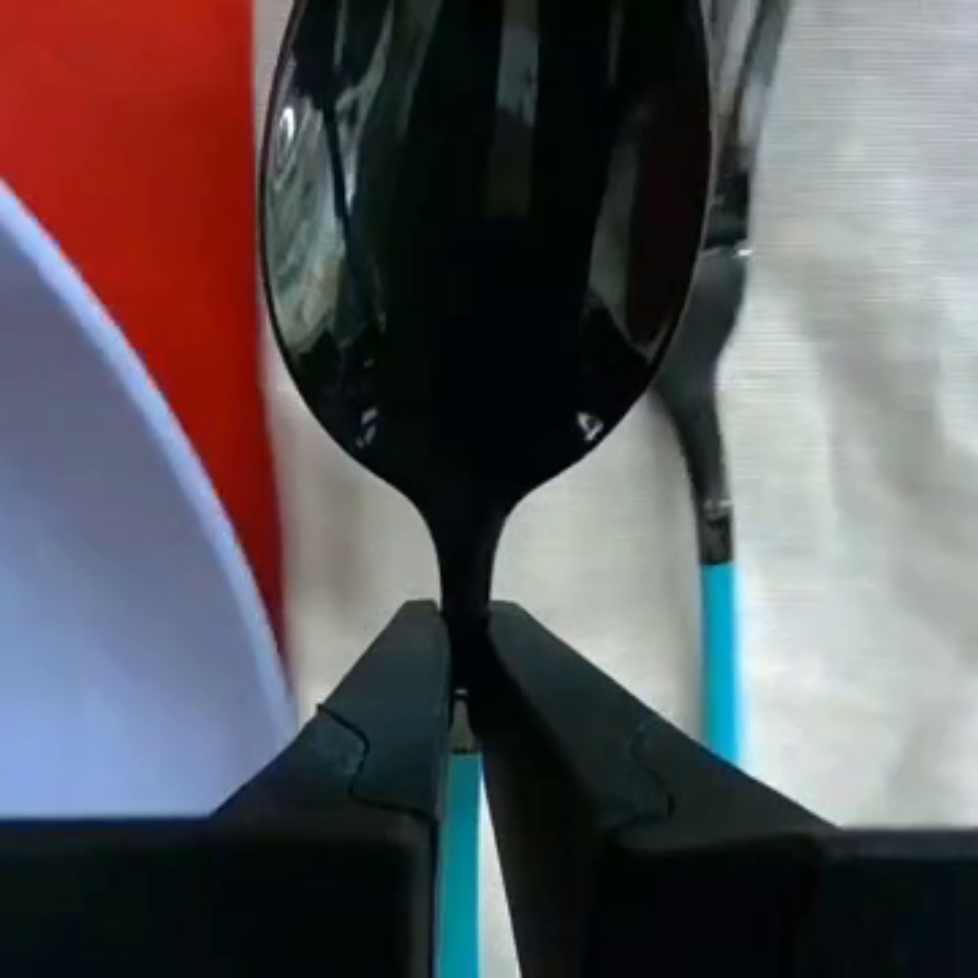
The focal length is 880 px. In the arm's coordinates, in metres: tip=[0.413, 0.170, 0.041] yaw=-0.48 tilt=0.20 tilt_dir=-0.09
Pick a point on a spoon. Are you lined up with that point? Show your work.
Spoon: at (484, 167)
Spot straight below the gripper: (432, 583)
Gap right in the picture ≈ -0.001 m
Gap up in the picture ≈ 0.057 m
Picture right, in the arm's axes = (cos(yaw), sin(yaw)) = (cos(-0.48), sin(-0.48)) = (0.887, -0.462)
Picture up, in the arm's axes = (-sin(yaw), cos(yaw)) = (0.462, 0.887)
Move = gap right * picture right + gap up * picture up = -0.001 * (0.887, -0.462) + 0.057 * (0.462, 0.887) = (0.025, 0.051) m
Target = tip + move = (0.413, 0.170) + (0.025, 0.051) = (0.438, 0.221) m
Distance to move = sqrt(0.025^2 + 0.051^2) = 0.057 m
Lined up (within 0.02 m)? 0.057 >= 0.02, so no
